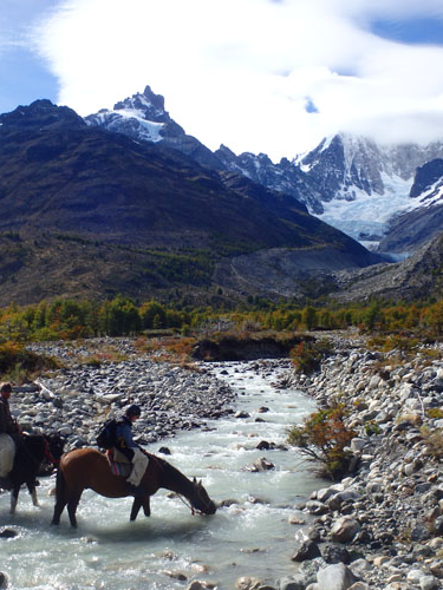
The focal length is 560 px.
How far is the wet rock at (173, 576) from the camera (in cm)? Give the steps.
Edge pixels: (162, 572), (187, 578)
Real span ≈ 38.1 cm
Apparent span = √((187 - 162)² + (578 - 572)²) = 26 px
Distance = focal length · real span / apparent span = 560 · 38.1 / 26 = 820.6 cm
